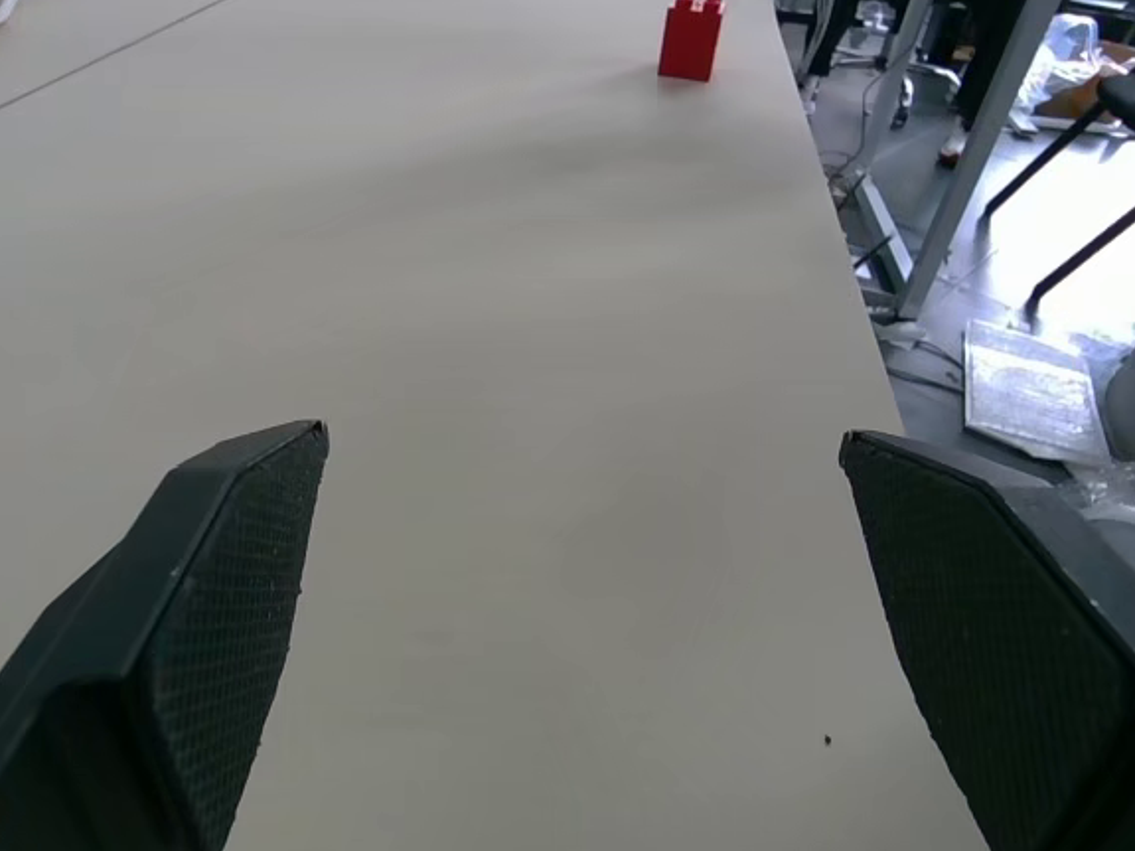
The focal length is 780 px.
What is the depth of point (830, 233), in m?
0.33
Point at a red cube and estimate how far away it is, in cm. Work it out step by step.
Position in the image: (687, 38)
Edges: (663, 32), (718, 40)
Span in the image = sqrt((718 - 663)**2 + (40 - 32)**2) = 56 px
Real span ~ 3.5 cm
Depth = focal length * real span / span in the image = 780 * 3.5 / 56 = 48.8 cm
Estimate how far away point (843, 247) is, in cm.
32.3
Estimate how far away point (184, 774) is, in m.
0.06
